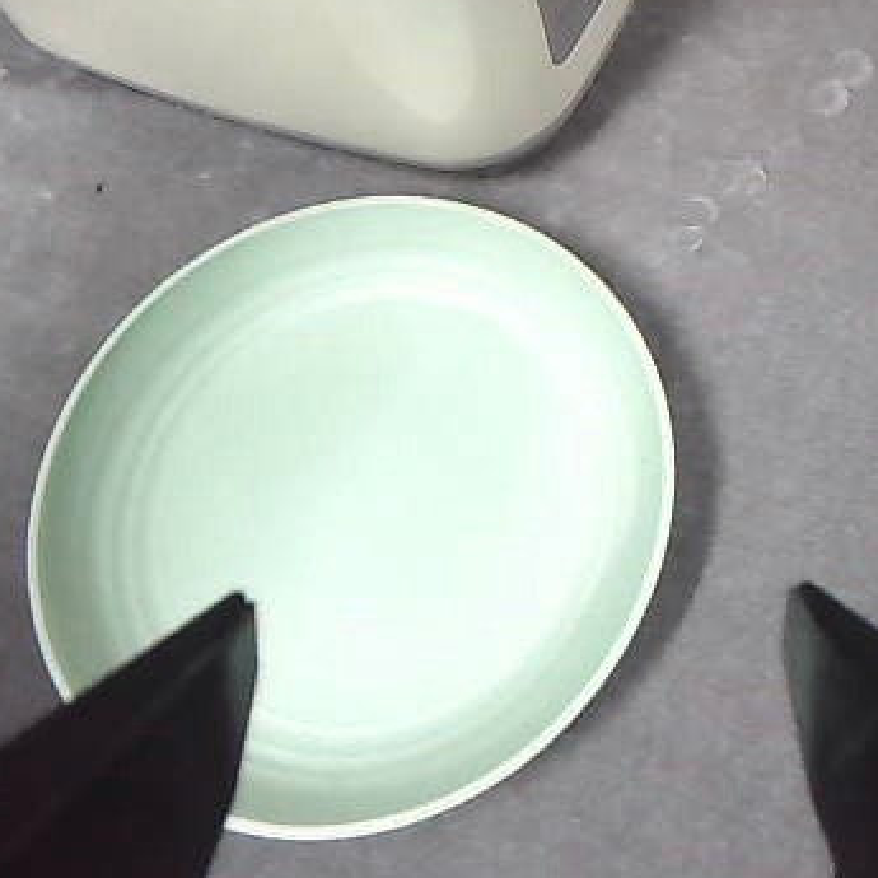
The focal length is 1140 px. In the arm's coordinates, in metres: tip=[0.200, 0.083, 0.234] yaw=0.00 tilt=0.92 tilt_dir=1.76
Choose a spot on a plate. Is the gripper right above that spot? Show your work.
Plate: at (360, 510)
Going straight down, the gripper lands at: (701, 865)
Error right in the picture ≈ -0.097 m
Error up in the picture ≈ 0.102 m
Picture right, in the arm's axes = (cos(yaw), sin(yaw)) = (cos(0.00), sin(0.00)) = (1.000, 0.000)
Picture up, in the arm's axes = (-sin(yaw), cos(yaw)) = (0.000, 1.000)
Move = error right × picture right + error up × picture up = -0.097 × (1.000, 0.000) + 0.102 × (0.000, 1.000) = (-0.097, 0.102) m
Target = tip + move = (0.200, 0.083) + (-0.097, 0.102) = (0.103, 0.185) m
Distance to move = √((-0.097)² + 0.102²) = 0.141 m
Lined up (within 0.02 m)? 0.141 ≥ 0.02, so no
